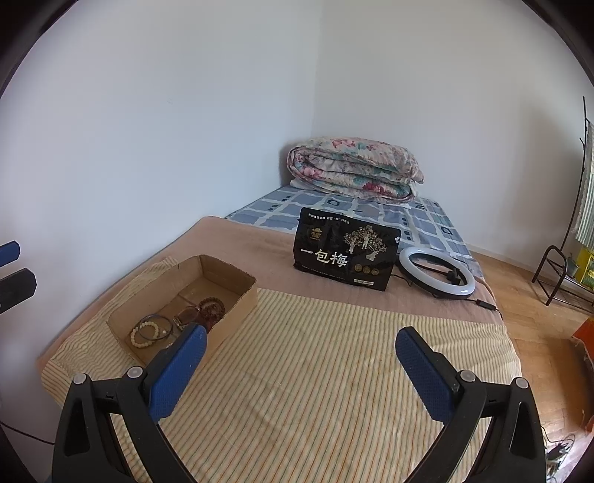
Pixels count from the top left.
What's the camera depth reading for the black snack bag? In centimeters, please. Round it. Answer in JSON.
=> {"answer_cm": 52}
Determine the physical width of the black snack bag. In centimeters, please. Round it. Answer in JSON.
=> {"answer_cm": 15}
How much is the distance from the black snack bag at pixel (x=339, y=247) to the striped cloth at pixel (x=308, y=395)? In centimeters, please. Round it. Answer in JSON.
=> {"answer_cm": 33}
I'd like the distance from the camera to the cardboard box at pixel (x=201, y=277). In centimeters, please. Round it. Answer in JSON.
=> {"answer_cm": 49}
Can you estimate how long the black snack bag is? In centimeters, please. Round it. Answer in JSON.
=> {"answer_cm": 24}
